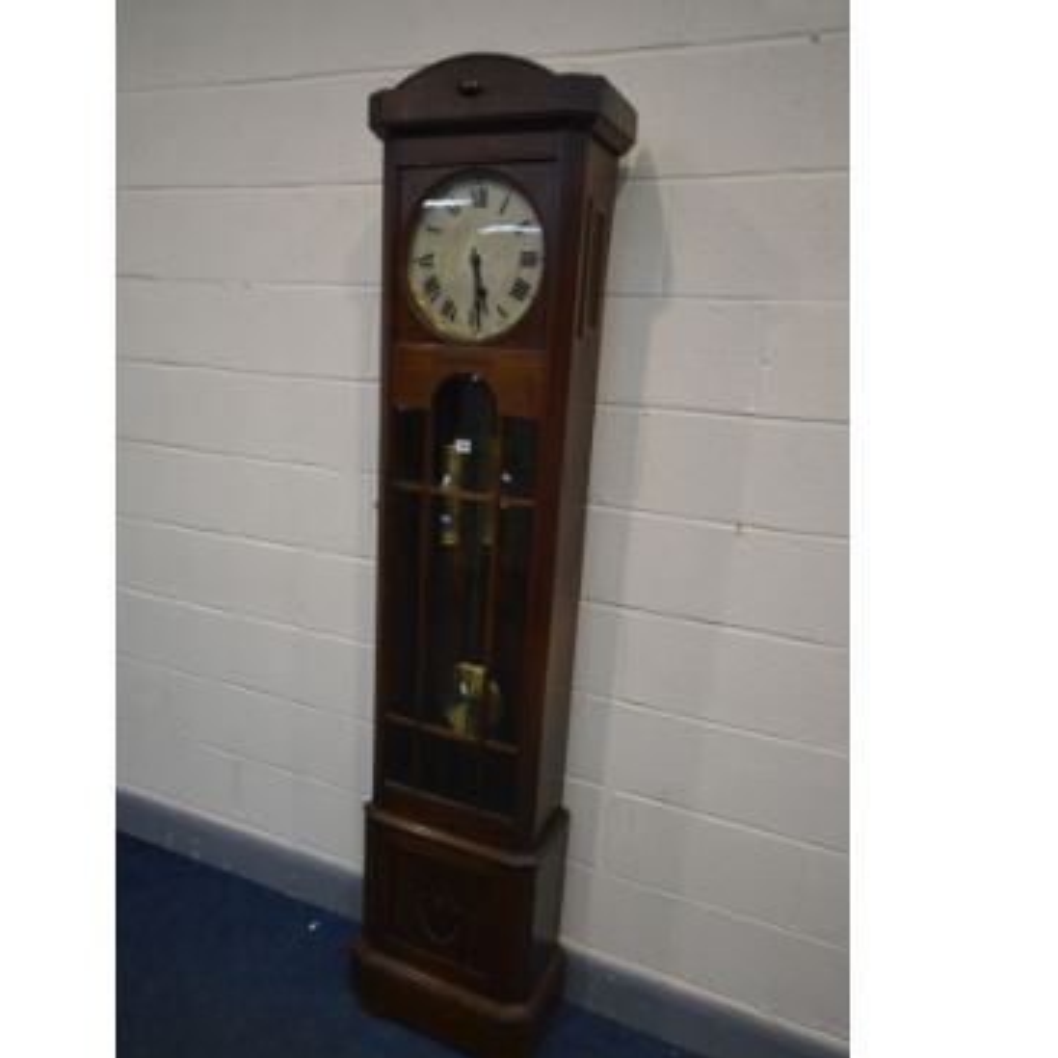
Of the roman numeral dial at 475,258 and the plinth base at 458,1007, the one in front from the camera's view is the roman numeral dial.
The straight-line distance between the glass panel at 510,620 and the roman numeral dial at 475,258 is 2 ft.
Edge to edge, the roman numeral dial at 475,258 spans 1 ft.
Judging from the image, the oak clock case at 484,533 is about 6 ft long.
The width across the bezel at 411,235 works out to 1 ft.
